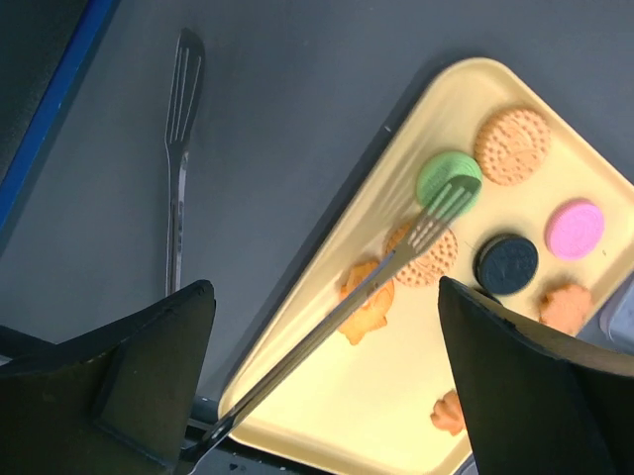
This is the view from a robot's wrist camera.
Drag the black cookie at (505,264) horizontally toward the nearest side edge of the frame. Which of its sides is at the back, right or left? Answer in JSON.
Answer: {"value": "left"}
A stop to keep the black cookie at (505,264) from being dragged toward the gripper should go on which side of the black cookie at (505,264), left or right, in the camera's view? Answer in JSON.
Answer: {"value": "left"}
